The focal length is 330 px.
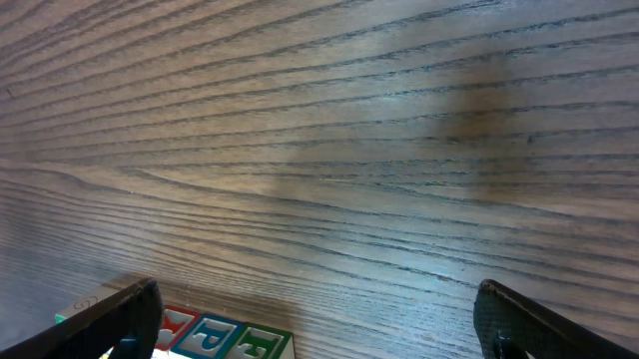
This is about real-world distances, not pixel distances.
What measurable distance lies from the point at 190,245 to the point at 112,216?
0.058 metres

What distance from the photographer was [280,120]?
136 millimetres

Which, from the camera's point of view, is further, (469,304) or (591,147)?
(469,304)

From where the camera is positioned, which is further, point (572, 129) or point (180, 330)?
point (180, 330)

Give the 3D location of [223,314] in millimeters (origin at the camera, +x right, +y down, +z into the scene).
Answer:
(-55, 80, 188)

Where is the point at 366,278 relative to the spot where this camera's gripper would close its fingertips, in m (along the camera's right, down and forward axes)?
(0.023, 0.010, 0.051)

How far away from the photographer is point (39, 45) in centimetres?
17.3

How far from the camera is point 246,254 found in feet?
0.547

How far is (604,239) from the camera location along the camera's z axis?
10.8 cm

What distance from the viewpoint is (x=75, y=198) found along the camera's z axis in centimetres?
20.4

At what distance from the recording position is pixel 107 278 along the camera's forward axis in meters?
0.219

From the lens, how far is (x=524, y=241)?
0.117 metres

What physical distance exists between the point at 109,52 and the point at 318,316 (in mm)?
167

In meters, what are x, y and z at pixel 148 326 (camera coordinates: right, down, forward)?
(-0.046, 0.041, 0.088)

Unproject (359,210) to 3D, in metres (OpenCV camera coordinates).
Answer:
(0.018, 0.014, 0.136)

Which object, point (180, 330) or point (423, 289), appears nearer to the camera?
point (423, 289)

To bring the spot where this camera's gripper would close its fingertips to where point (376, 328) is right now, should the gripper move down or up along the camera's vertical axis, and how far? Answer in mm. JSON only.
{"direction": "down", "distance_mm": 36}

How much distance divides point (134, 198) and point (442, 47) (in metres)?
0.174

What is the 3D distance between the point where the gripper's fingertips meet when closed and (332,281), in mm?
60

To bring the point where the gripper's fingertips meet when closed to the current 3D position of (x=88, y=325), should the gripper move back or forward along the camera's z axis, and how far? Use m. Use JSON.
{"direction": "back", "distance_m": 0.029}

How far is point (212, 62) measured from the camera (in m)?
0.139

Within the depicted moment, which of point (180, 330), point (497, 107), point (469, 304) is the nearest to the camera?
point (497, 107)

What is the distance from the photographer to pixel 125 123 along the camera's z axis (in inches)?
6.61

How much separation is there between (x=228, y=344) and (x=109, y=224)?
0.105m

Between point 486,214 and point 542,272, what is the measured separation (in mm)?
30

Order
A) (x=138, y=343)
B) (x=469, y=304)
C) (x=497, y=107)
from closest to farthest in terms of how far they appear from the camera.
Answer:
1. (x=138, y=343)
2. (x=497, y=107)
3. (x=469, y=304)

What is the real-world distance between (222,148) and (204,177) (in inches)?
0.79
